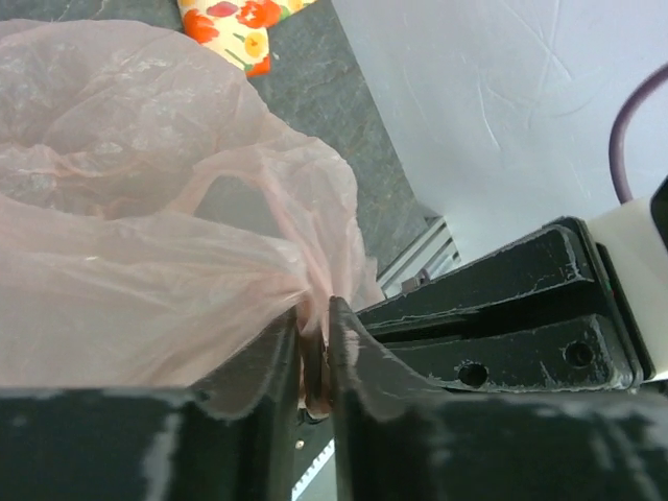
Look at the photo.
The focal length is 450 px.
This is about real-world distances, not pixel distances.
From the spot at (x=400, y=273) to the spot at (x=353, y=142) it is 207 mm.
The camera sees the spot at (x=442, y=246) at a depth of 770 mm.
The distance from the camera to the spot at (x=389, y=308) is 173 mm.
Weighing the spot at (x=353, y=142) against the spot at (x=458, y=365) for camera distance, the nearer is the spot at (x=458, y=365).
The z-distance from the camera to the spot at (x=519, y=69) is 581 mm.
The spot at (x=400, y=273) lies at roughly 687 mm from the camera.
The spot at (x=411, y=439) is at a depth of 32 mm.
